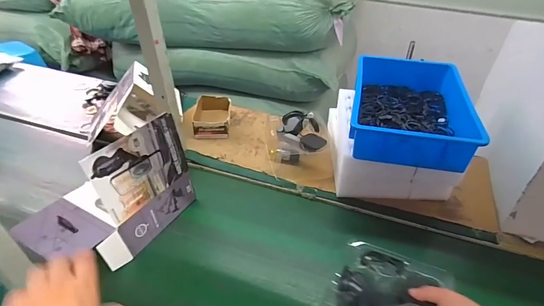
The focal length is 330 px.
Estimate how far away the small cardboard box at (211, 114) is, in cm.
101.9
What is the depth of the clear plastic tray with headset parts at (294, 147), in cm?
89.2
